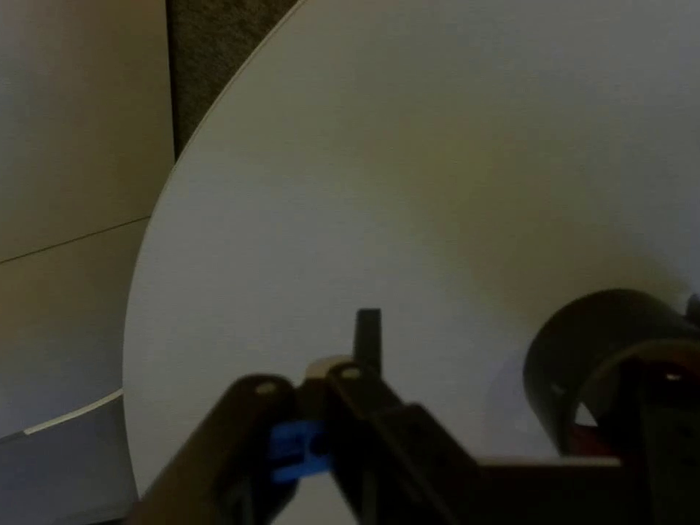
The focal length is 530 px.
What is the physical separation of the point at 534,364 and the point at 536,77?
90 millimetres

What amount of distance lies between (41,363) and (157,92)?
89.7 cm

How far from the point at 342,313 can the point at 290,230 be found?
47mm

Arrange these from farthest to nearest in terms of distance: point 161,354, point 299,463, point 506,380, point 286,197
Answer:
point 161,354 > point 286,197 > point 506,380 > point 299,463

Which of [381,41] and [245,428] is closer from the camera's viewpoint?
[245,428]

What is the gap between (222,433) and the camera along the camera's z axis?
10.2cm

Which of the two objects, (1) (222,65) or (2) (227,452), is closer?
(2) (227,452)

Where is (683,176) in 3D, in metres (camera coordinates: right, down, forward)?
(0.085, -0.022, 0.132)

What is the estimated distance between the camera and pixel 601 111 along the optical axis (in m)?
0.141

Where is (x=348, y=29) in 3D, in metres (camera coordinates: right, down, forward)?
(0.000, -0.083, 0.192)

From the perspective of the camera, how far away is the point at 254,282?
0.984 feet

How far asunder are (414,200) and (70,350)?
5.953 feet

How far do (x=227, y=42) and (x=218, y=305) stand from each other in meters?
1.332

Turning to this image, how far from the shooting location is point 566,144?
0.151 m

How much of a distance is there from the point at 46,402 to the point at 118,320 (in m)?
0.325

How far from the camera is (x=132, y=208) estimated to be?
1.728m

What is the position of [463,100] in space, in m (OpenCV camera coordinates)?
(0.036, -0.052, 0.169)

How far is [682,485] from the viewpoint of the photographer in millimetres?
77

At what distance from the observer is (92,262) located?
169.0 centimetres

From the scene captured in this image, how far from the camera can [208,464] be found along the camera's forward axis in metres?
0.093

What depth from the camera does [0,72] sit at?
4.319 feet

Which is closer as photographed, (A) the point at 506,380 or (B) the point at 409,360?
(A) the point at 506,380

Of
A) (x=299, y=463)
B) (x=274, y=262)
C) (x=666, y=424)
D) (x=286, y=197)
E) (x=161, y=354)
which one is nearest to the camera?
(x=666, y=424)
